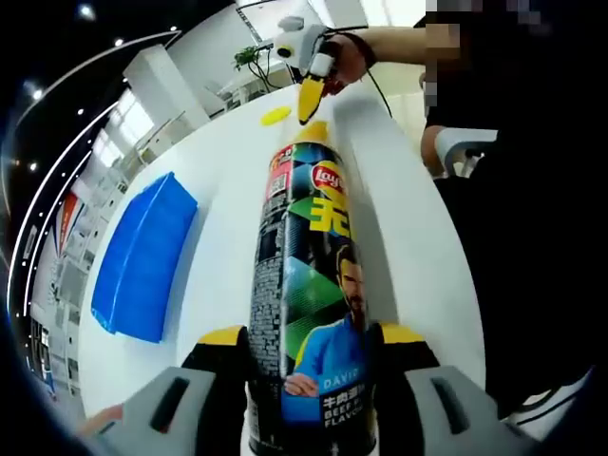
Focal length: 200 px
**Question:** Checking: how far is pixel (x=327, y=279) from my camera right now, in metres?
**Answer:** 0.089 m, roughly.

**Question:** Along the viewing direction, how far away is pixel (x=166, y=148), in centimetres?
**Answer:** Looks like 224.0 cm.

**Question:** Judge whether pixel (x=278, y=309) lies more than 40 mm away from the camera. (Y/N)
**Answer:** Y.

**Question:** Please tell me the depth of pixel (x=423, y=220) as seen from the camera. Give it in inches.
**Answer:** Close to 6.0 in.

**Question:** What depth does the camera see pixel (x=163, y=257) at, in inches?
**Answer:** 8.1 in or so.

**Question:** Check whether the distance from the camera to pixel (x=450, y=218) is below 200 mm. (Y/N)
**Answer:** Y.

